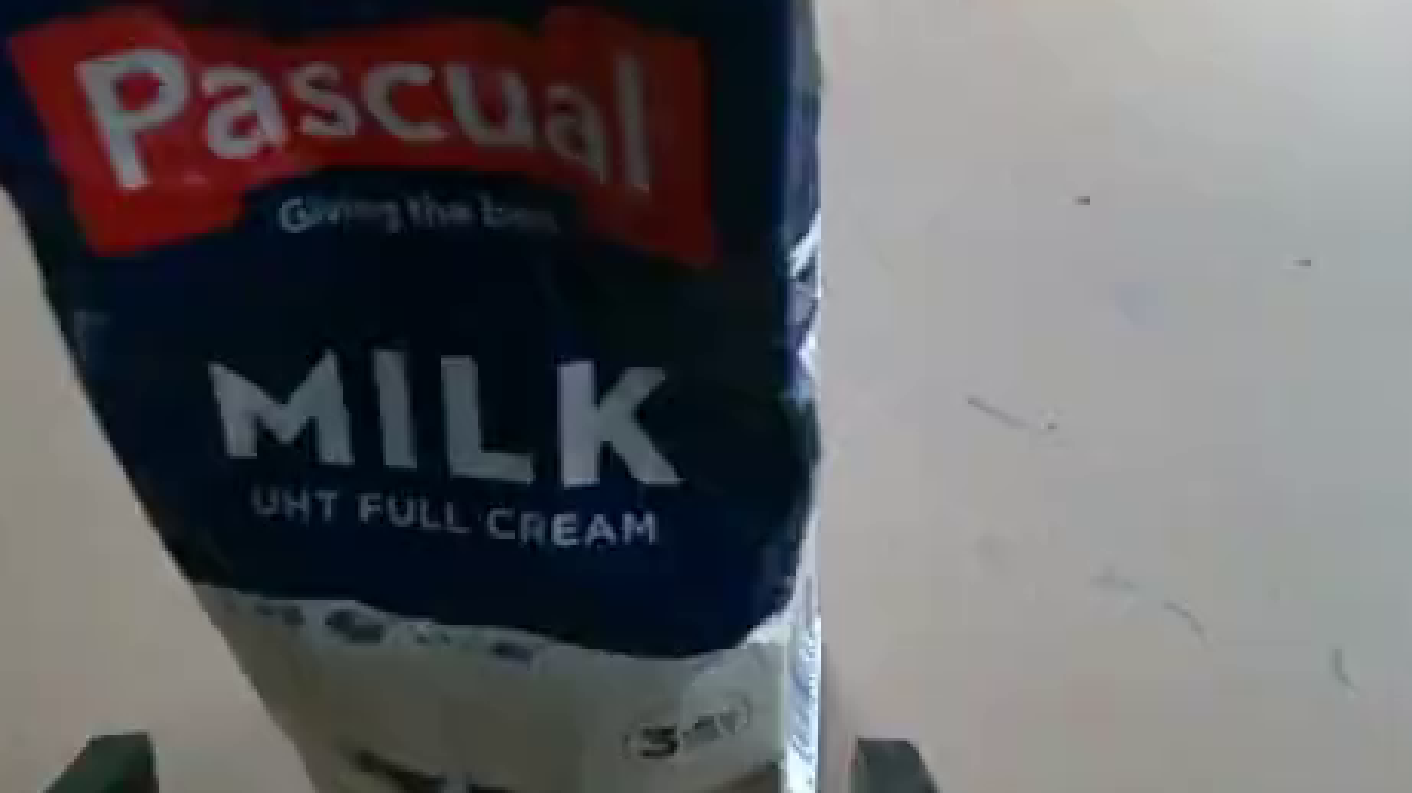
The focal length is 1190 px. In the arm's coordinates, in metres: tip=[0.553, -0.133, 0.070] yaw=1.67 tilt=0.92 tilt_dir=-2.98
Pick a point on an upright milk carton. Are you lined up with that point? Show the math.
Upright milk carton: pixel (488, 298)
Where the gripper would land if it went straight down: (514, 750)
Error right in the image: about 0.009 m (measured parallel to the ground, though from here the point appears left of the landing spot)
Error up in the image: about -0.002 m
Image right, in the arm's axes = (cos(yaw), sin(yaw)) = (cos(1.67), sin(1.67)) = (-0.099, 0.995)
Image up, in the arm's axes = (-sin(yaw), cos(yaw)) = (-0.995, -0.099)
Move = error right * image right + error up * image up = 0.009 * (-0.099, 0.995) + (-0.002) * (-0.995, -0.099) = (0.001, 0.009) m
New position = tip + move = (0.553, -0.133) + (0.001, 0.009) = (0.554, -0.124) m
Distance to move = sqrt(0.001^2 + 0.009^2) = 0.009 m
Lined up (within 0.02 m)? 0.009 < 0.02, so yes
